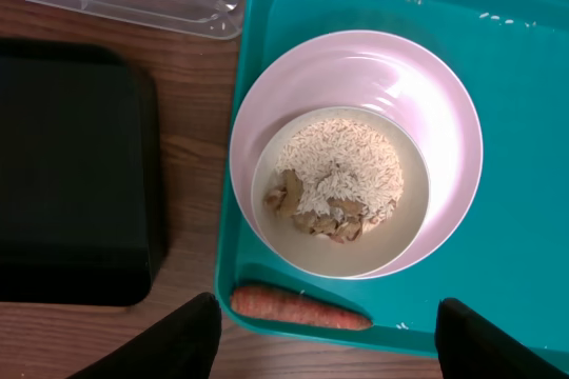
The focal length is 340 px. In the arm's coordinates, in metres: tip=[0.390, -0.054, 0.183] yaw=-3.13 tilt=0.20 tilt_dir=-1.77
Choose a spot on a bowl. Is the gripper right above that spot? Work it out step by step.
Bowl: at (325, 258)
Spot straight below the gripper: (319, 182)
Gap right in the image ≈ 0.005 m
Gap up in the image ≈ -0.060 m
Image right, in the arm's axes = (cos(yaw), sin(yaw)) = (cos(-3.13), sin(-3.13)) = (-1.000, -0.012)
Image up, in the arm's axes = (-sin(yaw), cos(yaw)) = (0.012, -1.000)
Move = gap right × image right + gap up × image up = 0.005 × (-1.000, -0.012) + (-0.060) × (0.012, -1.000) = (-0.006, 0.060) m
Target = tip + move = (0.390, -0.054) + (-0.006, 0.060) = (0.384, 0.006) m
Length of the move = √((-0.006)² + 0.060²) = 0.060 m
Lined up (within 0.02 m)? 0.060 ≥ 0.02, so no
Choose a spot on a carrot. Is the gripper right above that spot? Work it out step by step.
Carrot: at (261, 301)
Spot straight below the gripper: (319, 182)
Gap right in the image ≈ -0.046 m
Gap up in the image ≈ -0.102 m
Image right, in the arm's axes = (cos(yaw), sin(yaw)) = (cos(-3.13), sin(-3.13)) = (-1.000, -0.012)
Image up, in the arm's axes = (-sin(yaw), cos(yaw)) = (0.012, -1.000)
Move = gap right × image right + gap up × image up = -0.046 × (-1.000, -0.012) + (-0.102) × (0.012, -1.000) = (0.045, 0.103) m
Target = tip + move = (0.390, -0.054) + (0.045, 0.103) = (0.435, 0.049) m
Length of the move = √(0.045² + 0.103²) = 0.112 m
Lined up (within 0.02 m)? 0.112 ≥ 0.02, so no
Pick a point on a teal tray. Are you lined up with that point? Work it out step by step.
Teal tray: at (562, 74)
Spot straight below the gripper: (319, 182)
Gap right in the image ≈ 0.186 m
Gap up in the image ≈ 0.079 m
Image right, in the arm's axes = (cos(yaw), sin(yaw)) = (cos(-3.13), sin(-3.13)) = (-1.000, -0.012)
Image up, in the arm's axes = (-sin(yaw), cos(yaw)) = (0.012, -1.000)
Move = gap right × image right + gap up × image up = 0.186 × (-1.000, -0.012) + 0.079 × (0.012, -1.000) = (-0.185, -0.081) m
Target = tip + move = (0.390, -0.054) + (-0.185, -0.081) = (0.205, -0.135) m
Length of the move = √((-0.185)² + (-0.081)²) = 0.202 m
Lined up (within 0.02 m)? 0.202 ≥ 0.02, so no
